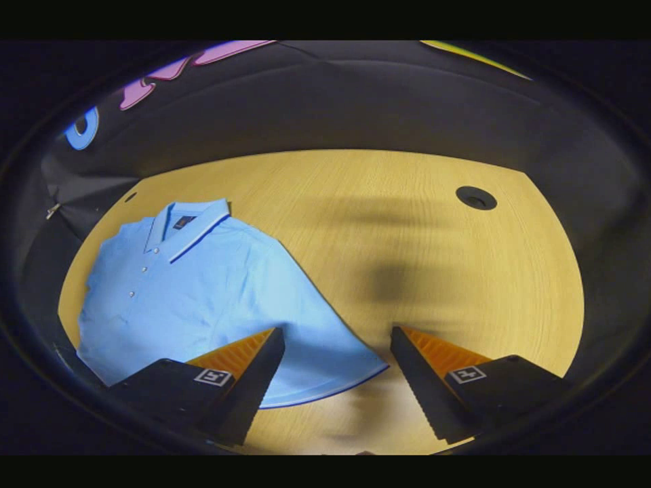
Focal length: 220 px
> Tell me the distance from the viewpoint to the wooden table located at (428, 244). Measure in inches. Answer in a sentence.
It's roughly 8.1 inches from the lens.
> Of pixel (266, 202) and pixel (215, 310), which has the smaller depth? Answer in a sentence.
That's pixel (215, 310).
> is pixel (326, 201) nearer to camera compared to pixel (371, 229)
nope
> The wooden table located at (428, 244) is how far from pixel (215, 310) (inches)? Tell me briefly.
roughly 8.6 inches
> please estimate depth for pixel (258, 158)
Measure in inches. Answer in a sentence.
It's 15.4 inches away.
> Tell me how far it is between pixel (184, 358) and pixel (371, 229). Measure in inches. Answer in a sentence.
The distance is about 9.4 inches.
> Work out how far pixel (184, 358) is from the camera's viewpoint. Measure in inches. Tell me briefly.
Somewhere near 5.8 inches.
